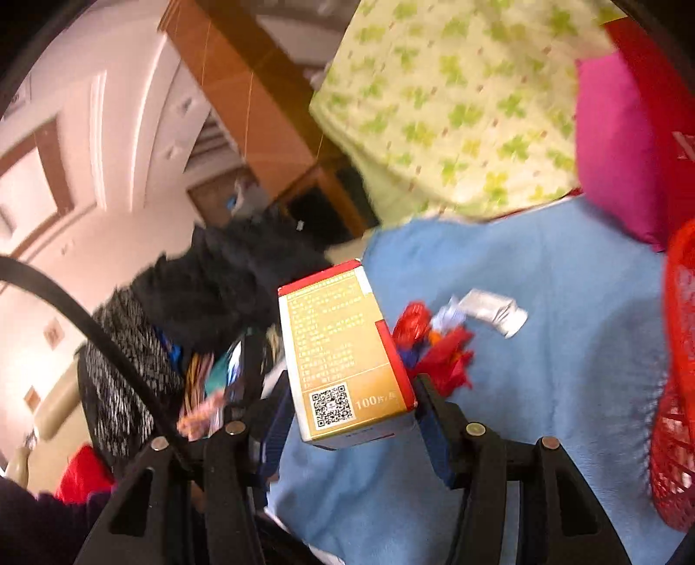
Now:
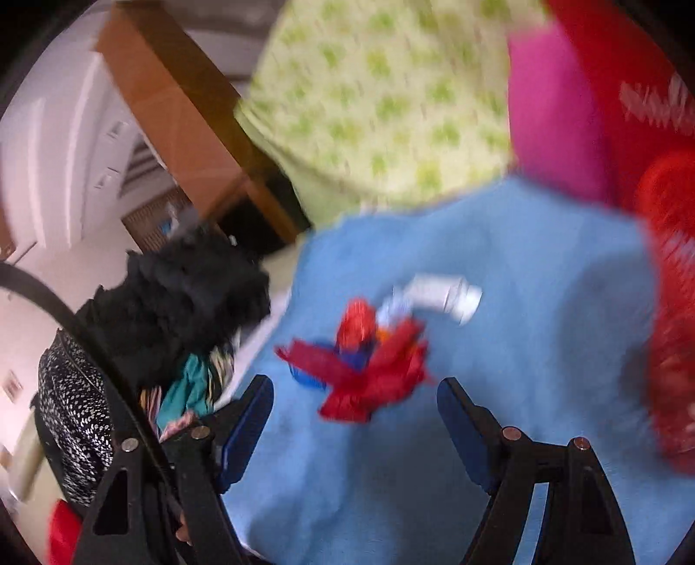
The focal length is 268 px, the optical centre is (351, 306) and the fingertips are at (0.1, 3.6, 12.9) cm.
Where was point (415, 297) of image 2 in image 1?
[468, 308]
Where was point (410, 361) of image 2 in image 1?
[455, 366]
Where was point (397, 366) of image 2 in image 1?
[443, 369]
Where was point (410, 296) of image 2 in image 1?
[464, 307]
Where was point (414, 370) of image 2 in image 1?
[456, 374]
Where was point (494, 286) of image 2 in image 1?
[540, 308]
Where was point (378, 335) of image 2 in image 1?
[430, 338]
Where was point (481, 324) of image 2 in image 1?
[522, 343]
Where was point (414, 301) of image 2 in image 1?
[467, 313]
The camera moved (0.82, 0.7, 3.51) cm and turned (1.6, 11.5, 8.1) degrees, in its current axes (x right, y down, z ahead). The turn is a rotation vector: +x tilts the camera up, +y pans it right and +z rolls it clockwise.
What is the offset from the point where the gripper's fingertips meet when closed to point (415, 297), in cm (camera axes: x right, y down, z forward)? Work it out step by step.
In image 1: (468, 308)
Lens distortion: small
Without the rotation = (468, 308) rotated by (-1.6, -11.5, -8.1) degrees = (408, 303)
Disparity in x = 408 - 415 = -7 px, too small to triangulate
Depth by eye ~ 36.4 cm
Right of the camera = (x - centre x) * depth / focal length = (415 - 351) * 36.4 / 268 = 8.7 cm
Down from the camera = (y - centre y) * depth / focal length = (297 - 306) * 36.4 / 268 = -1.2 cm
From the fingertips = (right, down, depth) - fingertips = (8.7, -1.2, 36.4) - (0.1, 3.6, 12.9) = (8.6, -4.8, 23.5) cm
Would closing now pinch that exact spot? no
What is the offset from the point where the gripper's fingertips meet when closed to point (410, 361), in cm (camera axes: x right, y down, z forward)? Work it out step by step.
In image 1: (455, 366)
Lens distortion: small
Without the rotation = (455, 366) rotated by (-1.6, -11.5, -8.1) degrees = (405, 359)
Disparity in x = 405 - 410 = -5 px, too small to triangulate
Depth by eye ~ 27.1 cm
Right of the camera ~ 6.2 cm
Down from the camera ~ 5.8 cm
From the fingertips = (right, down, depth) - fingertips = (6.2, 5.8, 27.1) - (0.1, 3.6, 12.9) = (6.1, 2.2, 14.2) cm
Would closing now pinch that exact spot? no
